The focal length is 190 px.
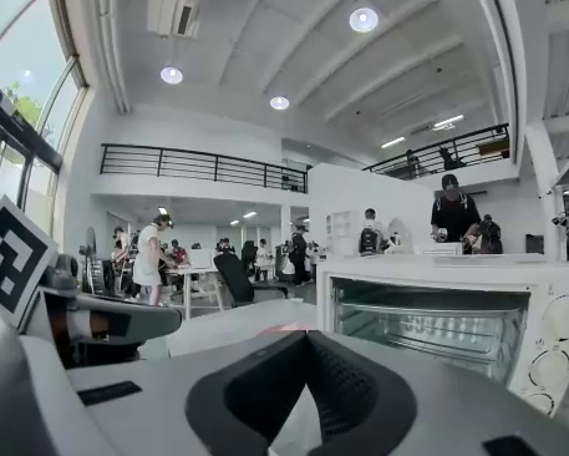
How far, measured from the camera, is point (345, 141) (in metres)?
6.526

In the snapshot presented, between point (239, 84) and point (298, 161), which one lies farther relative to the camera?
point (298, 161)

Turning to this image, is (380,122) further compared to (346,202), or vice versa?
(380,122)

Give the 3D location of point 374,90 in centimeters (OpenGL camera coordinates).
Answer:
(253.0, 415.0, -450.8)

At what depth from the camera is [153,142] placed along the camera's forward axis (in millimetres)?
4283

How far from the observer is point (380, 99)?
479.7cm

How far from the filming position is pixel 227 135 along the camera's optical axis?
5.278 metres

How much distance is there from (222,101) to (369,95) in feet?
14.584

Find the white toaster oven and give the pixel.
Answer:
(461, 320)

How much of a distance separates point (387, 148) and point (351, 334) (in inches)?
287.59

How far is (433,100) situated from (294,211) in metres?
5.818

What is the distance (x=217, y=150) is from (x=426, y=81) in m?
6.307

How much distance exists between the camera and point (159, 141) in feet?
14.307

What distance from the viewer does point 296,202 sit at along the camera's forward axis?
6.148 metres

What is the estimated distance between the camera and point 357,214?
4441mm

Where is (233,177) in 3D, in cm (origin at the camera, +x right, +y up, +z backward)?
(-148.1, 145.0, -533.5)

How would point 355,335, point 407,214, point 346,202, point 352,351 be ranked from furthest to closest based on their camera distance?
1. point 346,202
2. point 407,214
3. point 355,335
4. point 352,351

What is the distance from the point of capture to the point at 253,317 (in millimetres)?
783
